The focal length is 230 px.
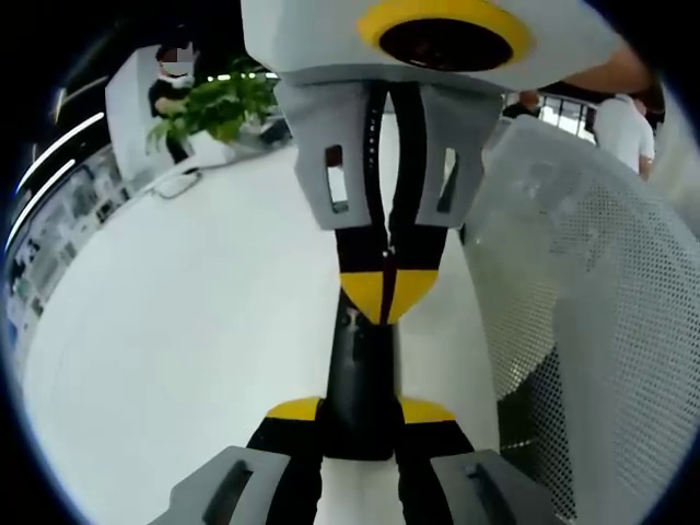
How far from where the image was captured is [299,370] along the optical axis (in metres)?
0.141

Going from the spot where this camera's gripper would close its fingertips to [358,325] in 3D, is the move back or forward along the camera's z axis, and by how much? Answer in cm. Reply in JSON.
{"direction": "forward", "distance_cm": 2.5}

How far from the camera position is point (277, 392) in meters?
0.129

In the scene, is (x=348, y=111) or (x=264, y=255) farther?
(x=264, y=255)

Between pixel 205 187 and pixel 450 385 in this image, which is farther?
pixel 205 187

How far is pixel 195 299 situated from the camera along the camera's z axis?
18.3cm

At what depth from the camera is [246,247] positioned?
0.234 m

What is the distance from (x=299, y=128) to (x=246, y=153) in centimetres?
60.7

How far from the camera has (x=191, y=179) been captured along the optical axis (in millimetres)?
488

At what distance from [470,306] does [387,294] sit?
0.085 m

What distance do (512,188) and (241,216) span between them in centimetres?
34.5

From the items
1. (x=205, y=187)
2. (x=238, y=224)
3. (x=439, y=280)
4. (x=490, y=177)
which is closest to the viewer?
(x=439, y=280)

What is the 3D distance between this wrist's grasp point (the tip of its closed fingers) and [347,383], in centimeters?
1.0

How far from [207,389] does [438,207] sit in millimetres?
183

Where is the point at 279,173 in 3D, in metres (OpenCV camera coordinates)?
(-0.162, -0.215, 0.399)

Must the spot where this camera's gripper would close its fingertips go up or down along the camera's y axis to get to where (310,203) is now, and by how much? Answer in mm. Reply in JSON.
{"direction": "up", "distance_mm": 82}

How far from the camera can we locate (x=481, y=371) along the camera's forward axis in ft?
0.435

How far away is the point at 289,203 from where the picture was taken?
0.297 metres

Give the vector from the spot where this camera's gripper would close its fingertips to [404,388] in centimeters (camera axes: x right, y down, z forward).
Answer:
(2.8, 1.5, 0.6)

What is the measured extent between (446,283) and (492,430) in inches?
4.83

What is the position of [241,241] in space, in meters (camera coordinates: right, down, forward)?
(-0.141, -0.048, 0.242)

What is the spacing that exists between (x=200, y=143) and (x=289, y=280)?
0.621 m

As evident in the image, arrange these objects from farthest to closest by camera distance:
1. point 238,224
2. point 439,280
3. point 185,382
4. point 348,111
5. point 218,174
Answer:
point 218,174
point 238,224
point 439,280
point 185,382
point 348,111

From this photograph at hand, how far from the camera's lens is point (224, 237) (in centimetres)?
25.1

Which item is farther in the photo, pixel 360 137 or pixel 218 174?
pixel 218 174

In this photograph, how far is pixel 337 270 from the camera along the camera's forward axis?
203 millimetres

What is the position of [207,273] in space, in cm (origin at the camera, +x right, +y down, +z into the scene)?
(-16.4, -0.9, 20.7)
